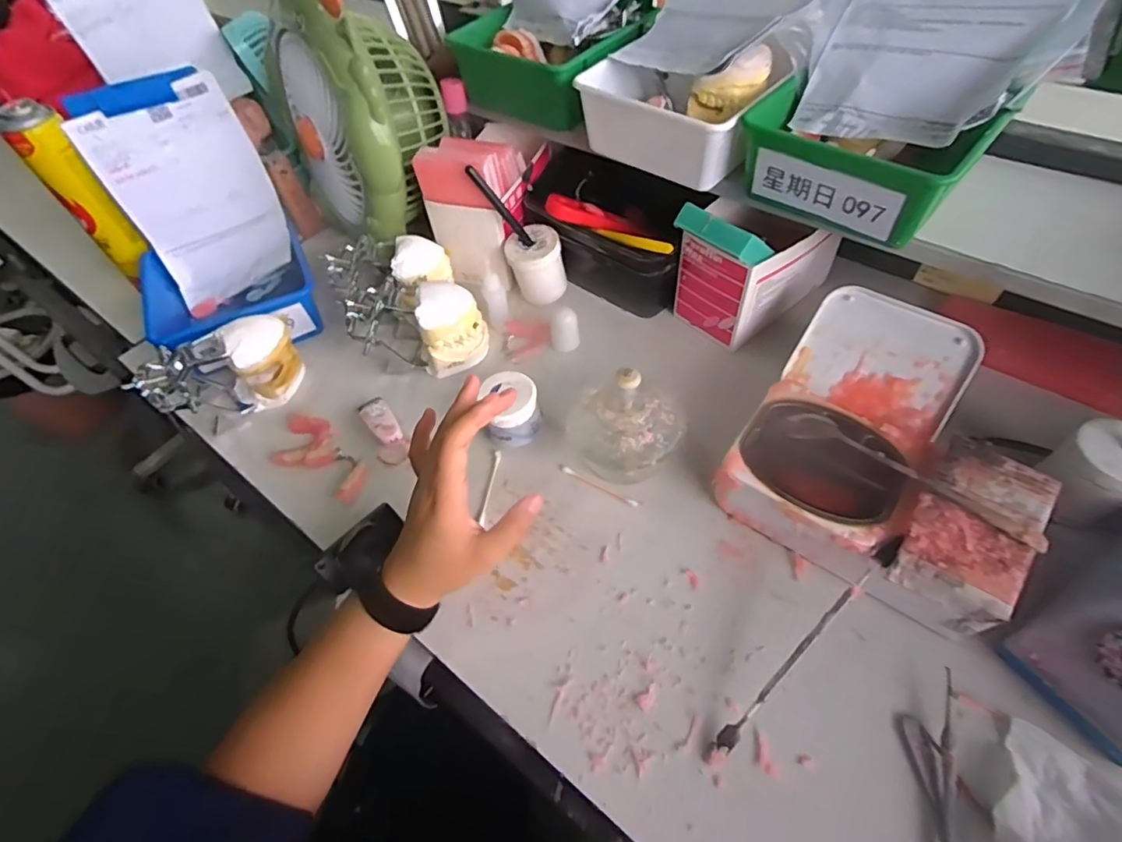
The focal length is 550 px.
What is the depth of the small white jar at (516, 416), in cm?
49.0
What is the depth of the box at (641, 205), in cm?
60.4
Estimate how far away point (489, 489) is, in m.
0.48
